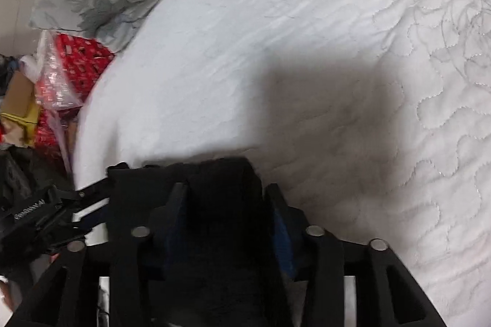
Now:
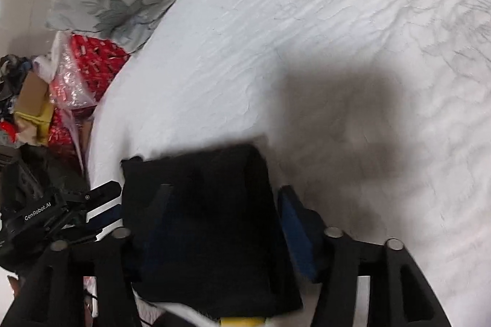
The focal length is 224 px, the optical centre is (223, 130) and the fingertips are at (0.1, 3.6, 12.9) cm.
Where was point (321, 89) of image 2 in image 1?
[317, 95]
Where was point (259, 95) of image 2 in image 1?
[248, 99]
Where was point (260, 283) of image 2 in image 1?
[253, 304]
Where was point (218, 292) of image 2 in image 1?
[210, 311]
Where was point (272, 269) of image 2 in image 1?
[262, 290]
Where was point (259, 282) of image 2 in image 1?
[252, 303]
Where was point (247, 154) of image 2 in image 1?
[243, 165]
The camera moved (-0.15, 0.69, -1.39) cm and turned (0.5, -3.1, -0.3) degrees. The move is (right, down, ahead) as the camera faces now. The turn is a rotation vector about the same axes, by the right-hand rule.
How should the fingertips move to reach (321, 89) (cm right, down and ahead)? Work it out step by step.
In image 1: (317, 95)
Lens distortion: too large to triangulate
Estimated depth ~ 13.1 cm
Right of the camera ~ 6.2 cm
Down from the camera ~ -2.6 cm
Offset = (right, down, depth) - fingertips = (6.2, -2.6, 13.1) - (0.1, 3.6, 12.9) = (6.1, -6.2, 0.2) cm
Is that point where the fingertips would close? no
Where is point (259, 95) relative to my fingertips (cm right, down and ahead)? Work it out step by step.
In image 1: (248, 99)
Lens distortion: small
Corrected for the turn = (248, 99) rotated by (-0.5, 3.1, 0.3) degrees = (260, 101)
Disparity in y = 101 - 95 = 6 px, too small to triangulate
Estimated depth ~ 16.9 cm
Right of the camera = (x - centre x) * depth / focal length = (259 - 223) * 16.9 / 224 = 2.7 cm
Down from the camera = (y - centre y) * depth / focal length = (95 - 130) * 16.9 / 224 = -2.6 cm
Offset = (right, down, depth) - fingertips = (2.7, -2.6, 16.9) - (0.1, 3.6, 12.9) = (2.6, -6.2, 4.0) cm
Is that point where the fingertips would close? no
